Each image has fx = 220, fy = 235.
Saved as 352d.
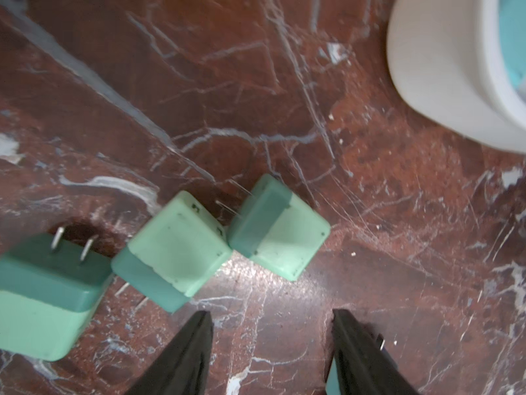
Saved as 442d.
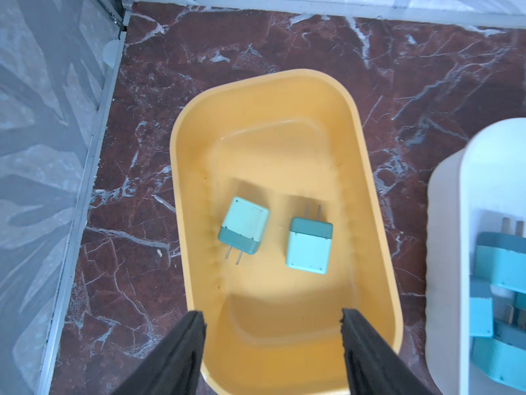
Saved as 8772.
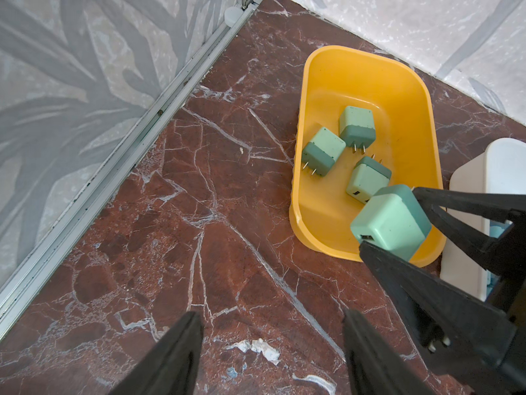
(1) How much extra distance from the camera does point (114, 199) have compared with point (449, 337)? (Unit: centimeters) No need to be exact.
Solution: 15 cm.
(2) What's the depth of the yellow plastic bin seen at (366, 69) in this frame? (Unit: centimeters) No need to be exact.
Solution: It's 29 cm away.
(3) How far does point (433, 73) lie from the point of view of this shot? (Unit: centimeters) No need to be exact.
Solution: Roughly 40 cm from the viewpoint.
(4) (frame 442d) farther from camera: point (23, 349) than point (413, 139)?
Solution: yep
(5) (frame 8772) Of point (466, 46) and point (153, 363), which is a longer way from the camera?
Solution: I think point (466, 46).
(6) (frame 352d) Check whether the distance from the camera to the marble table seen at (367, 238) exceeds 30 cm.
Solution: nope
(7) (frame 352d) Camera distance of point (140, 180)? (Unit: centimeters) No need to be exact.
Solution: Point (140, 180) sits about 12 cm away.
